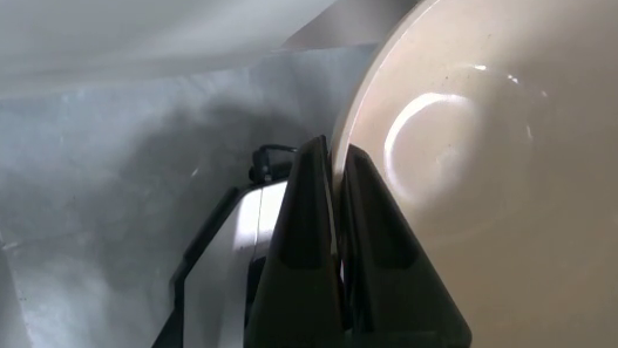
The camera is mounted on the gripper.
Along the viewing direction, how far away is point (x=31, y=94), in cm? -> 56.4 centimetres
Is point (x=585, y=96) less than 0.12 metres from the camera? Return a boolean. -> false
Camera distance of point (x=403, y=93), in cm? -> 15.1 centimetres
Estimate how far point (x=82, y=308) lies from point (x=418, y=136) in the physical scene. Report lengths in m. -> 0.720 metres
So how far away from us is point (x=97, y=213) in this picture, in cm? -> 65.2 centimetres
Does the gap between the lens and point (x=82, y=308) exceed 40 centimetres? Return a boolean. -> true
